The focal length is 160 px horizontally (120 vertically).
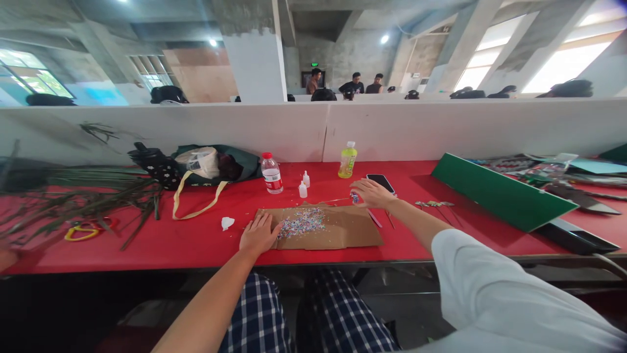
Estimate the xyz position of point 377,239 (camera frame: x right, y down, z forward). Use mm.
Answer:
(188, 218, 423)

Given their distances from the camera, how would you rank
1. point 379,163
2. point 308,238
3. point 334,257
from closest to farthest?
point 334,257 < point 308,238 < point 379,163

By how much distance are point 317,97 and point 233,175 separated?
33.90 inches

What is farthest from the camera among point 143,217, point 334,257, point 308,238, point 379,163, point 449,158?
point 379,163

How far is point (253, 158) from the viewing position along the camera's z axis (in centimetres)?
71.4

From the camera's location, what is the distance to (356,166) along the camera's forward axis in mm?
848

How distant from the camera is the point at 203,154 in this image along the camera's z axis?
2.220ft

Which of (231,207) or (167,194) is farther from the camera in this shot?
(167,194)

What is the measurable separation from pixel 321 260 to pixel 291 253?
78 mm

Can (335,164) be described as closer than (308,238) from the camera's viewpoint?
No

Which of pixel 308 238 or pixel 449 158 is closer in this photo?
pixel 308 238

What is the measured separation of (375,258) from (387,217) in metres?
0.169

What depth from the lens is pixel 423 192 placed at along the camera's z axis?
63.4 cm

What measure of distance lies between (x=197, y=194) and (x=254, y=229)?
1.293 ft

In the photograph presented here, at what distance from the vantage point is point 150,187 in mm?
725

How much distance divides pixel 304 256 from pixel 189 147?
79.8cm

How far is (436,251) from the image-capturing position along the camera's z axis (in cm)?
25.7

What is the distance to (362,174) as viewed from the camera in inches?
30.00

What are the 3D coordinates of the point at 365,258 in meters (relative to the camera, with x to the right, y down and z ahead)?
(0.144, 0.267, 0.395)

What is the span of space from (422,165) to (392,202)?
2.066ft

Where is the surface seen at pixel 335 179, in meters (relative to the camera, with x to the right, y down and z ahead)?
(0.131, 0.004, 0.747)

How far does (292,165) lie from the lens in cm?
88.1

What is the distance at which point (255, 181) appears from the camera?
0.732 meters
